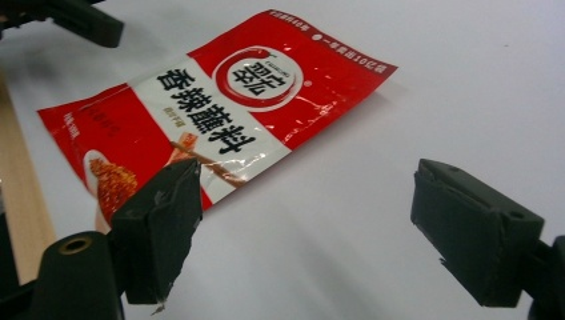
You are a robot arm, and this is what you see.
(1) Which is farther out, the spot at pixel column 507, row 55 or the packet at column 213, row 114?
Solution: spot at pixel column 507, row 55
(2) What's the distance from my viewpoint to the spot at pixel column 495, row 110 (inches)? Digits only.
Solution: 8.6
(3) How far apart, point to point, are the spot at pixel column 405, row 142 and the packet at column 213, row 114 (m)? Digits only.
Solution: 0.140
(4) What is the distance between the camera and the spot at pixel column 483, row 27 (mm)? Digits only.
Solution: 281
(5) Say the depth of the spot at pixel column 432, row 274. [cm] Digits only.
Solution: 15.2
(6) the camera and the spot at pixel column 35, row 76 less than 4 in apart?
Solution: No
